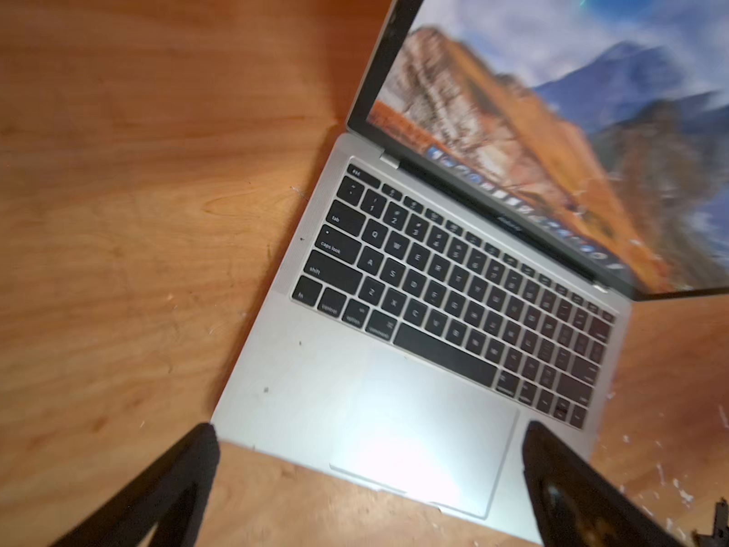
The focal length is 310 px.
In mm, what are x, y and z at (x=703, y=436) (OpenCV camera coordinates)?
(353, 159, 322)

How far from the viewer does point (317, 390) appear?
0.721 ft

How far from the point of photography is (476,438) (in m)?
0.250

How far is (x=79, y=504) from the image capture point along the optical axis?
0.618 feet

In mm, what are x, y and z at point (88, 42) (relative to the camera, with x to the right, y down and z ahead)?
(-173, -135, 189)

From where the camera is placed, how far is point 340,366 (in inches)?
8.80

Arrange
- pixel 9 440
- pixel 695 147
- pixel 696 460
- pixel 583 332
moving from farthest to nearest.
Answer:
pixel 696 460
pixel 583 332
pixel 9 440
pixel 695 147

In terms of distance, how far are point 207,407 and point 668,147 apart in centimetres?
29.0

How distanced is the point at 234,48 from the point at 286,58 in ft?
0.116

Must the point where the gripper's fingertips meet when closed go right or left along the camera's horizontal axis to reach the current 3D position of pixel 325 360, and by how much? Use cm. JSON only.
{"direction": "left", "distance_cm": 2.9}

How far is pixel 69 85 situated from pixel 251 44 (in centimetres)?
11.3

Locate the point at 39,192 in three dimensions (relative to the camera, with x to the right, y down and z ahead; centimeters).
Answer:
(-19.4, -4.5, 18.2)

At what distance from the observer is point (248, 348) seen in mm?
208

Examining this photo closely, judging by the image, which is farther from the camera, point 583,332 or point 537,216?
point 583,332

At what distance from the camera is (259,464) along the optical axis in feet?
0.704

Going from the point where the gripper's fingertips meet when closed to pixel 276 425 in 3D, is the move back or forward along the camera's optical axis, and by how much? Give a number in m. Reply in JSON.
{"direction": "forward", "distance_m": 0.116}

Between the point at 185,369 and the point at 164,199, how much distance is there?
105 millimetres

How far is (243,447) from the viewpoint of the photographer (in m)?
0.212

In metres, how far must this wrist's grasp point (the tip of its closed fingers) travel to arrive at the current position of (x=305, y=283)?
0.135

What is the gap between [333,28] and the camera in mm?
226

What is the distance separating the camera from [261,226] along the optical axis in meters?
0.214

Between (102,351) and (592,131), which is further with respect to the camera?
(102,351)

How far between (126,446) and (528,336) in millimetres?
301

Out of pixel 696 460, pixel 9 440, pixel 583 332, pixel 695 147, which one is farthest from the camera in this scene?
pixel 696 460

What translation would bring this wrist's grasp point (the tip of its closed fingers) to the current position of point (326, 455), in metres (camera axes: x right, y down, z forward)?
(-0.027, 0.073, 0.125)

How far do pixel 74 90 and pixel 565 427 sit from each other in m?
0.435

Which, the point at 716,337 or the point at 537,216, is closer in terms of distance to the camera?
the point at 537,216
